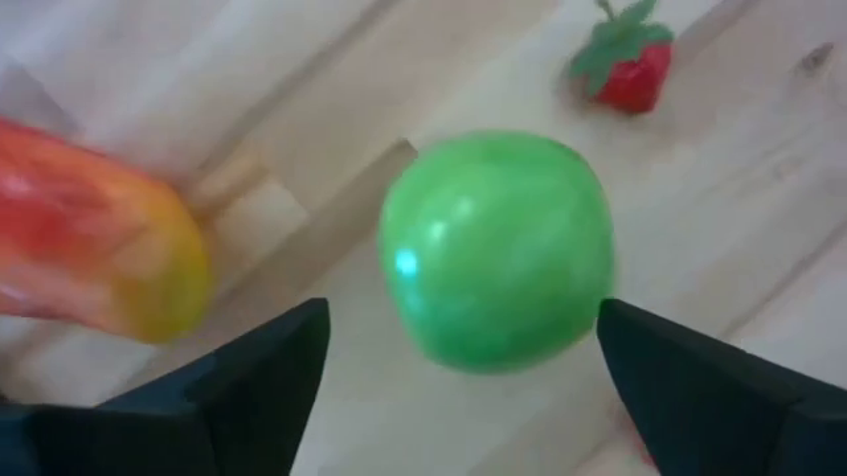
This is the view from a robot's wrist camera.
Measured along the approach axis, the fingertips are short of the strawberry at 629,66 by 7.5 centimeters.
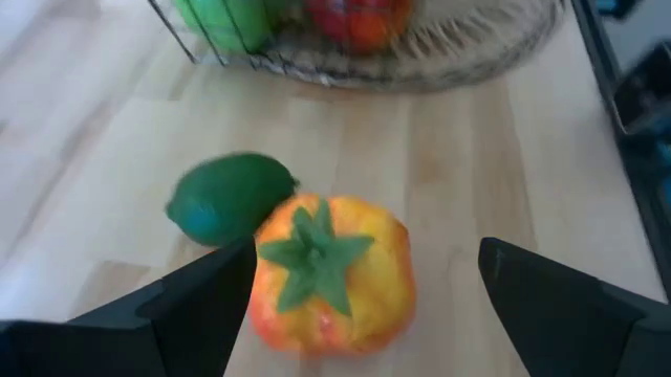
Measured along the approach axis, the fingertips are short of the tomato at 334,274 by 1.3 centimeters.
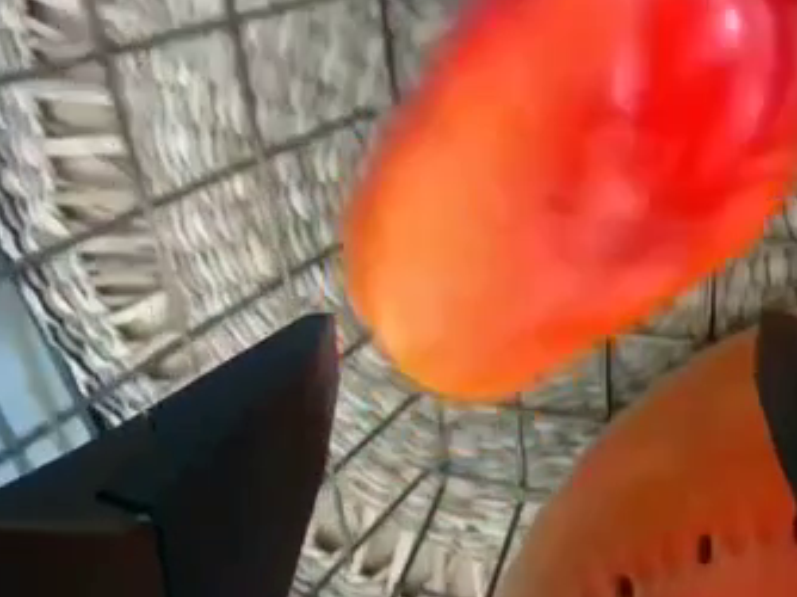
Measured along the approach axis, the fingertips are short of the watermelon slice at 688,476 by 1.5 centimeters.
